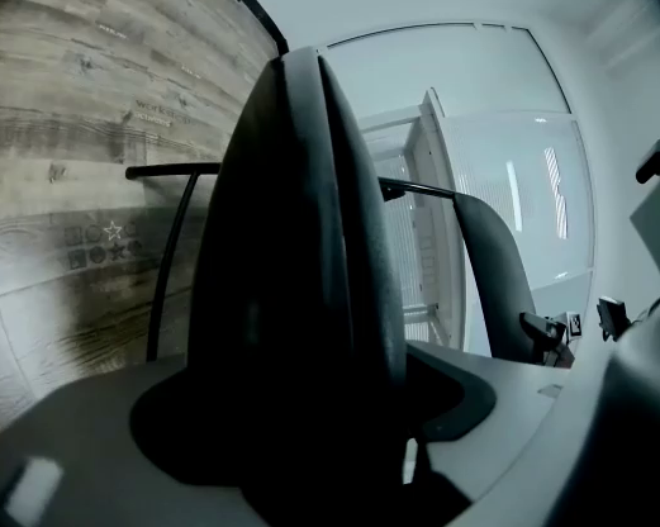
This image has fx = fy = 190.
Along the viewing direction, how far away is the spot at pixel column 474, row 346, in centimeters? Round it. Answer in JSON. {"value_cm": 130}
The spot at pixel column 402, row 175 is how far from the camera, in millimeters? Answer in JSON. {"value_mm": 1138}
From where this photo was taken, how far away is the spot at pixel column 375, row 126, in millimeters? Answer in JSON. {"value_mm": 639}
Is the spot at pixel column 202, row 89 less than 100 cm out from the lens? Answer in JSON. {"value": true}
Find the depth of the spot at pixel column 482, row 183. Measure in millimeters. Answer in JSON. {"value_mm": 1045}
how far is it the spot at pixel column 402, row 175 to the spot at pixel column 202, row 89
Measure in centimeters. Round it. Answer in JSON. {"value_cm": 115}
